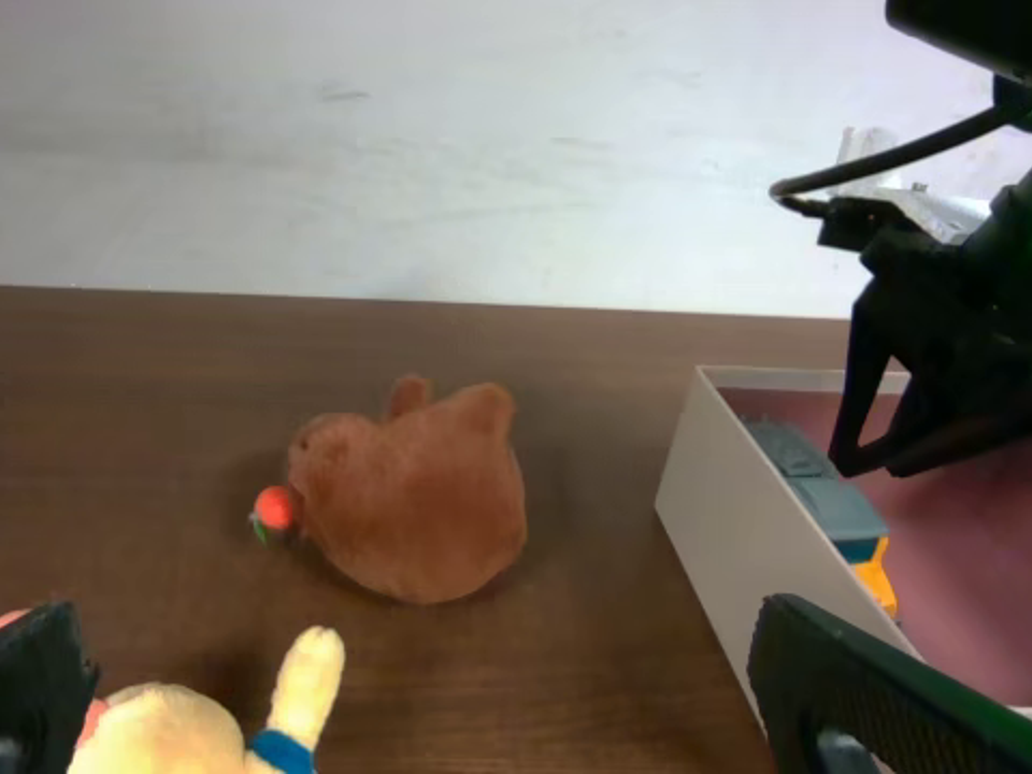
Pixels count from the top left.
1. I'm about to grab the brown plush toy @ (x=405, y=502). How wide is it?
Just about 11.0 centimetres.
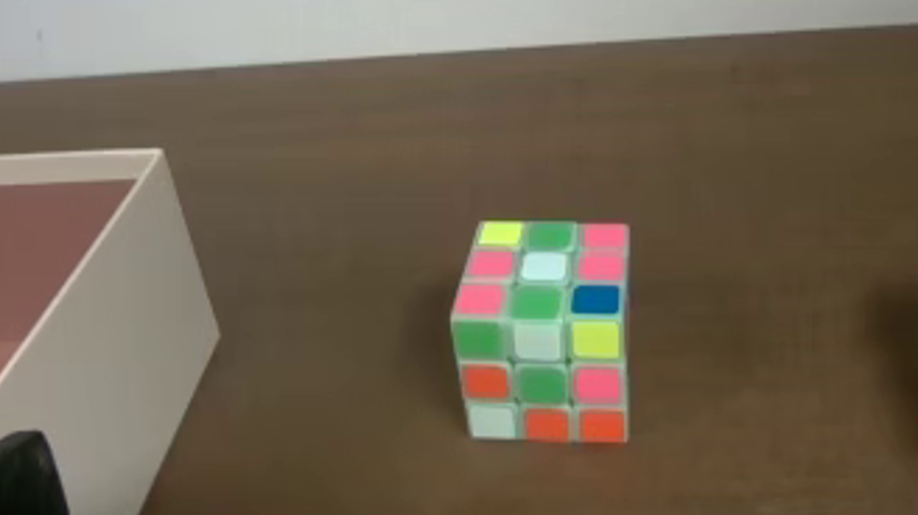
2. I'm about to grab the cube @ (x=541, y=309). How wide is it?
Just about 5.6 centimetres.
